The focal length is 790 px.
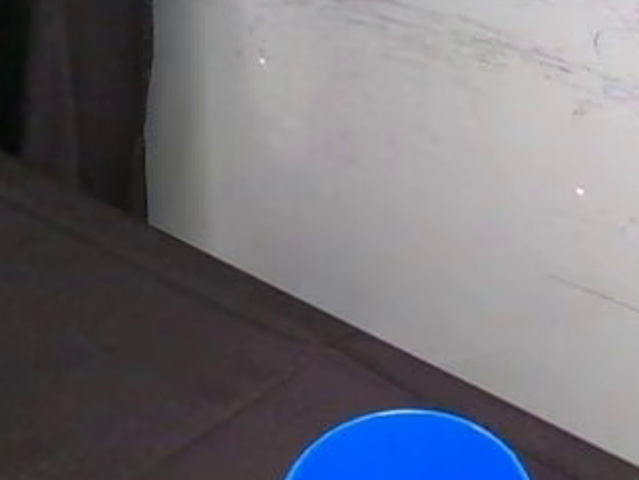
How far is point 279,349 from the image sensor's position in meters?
0.518

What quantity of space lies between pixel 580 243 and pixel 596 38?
17.6 cm

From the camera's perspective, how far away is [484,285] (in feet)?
2.565

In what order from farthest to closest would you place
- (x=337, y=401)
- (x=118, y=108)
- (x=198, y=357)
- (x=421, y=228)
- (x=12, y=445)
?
(x=118, y=108)
(x=421, y=228)
(x=198, y=357)
(x=337, y=401)
(x=12, y=445)

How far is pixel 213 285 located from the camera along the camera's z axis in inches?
23.19

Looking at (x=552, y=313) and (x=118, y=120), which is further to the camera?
(x=118, y=120)

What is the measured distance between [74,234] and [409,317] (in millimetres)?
380

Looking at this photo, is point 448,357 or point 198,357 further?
point 448,357

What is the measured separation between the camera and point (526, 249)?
0.736 metres

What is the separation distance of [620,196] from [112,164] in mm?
565

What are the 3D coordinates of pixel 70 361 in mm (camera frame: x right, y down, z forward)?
(-157, 77, 497)

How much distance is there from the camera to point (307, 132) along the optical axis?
34.94 inches

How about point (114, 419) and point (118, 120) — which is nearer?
point (114, 419)

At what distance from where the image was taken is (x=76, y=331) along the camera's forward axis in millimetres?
527

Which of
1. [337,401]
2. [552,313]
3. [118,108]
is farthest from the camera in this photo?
[118,108]

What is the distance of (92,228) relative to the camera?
664 mm

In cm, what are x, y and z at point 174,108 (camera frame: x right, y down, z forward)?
(-18.5, -16.7, 103.4)

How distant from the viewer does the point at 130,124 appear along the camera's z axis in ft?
2.927

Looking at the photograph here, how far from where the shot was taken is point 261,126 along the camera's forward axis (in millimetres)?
934

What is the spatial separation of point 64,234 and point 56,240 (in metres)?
0.010

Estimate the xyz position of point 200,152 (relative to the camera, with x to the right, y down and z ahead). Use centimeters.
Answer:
(-15.2, -11.1, 102.7)

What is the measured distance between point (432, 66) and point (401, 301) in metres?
0.259

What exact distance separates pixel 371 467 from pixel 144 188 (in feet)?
2.500
